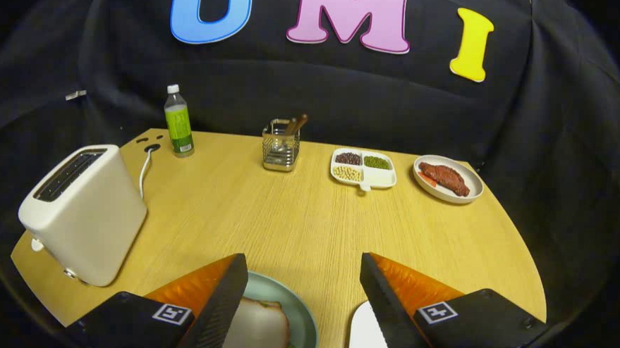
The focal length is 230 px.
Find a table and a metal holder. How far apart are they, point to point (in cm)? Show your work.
Table: at (287, 222), depth: about 38.8 cm
Metal holder: at (282, 146), depth: about 50.9 cm
Gap in the image plane: about 16.7 cm
Depth gap = 50.9 - 38.8 = 12.1 cm
Straight-line distance = sqrt(gap in the image plane^2 + depth gap^2) = sqrt(16.7^2 + 12.1^2) = 20.6 cm
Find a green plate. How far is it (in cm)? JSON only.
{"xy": [302, 322], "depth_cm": 21.6}
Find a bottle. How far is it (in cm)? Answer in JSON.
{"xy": [178, 130], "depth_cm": 51.2}
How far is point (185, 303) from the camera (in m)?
0.076
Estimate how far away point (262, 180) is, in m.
0.491
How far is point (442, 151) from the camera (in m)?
0.713
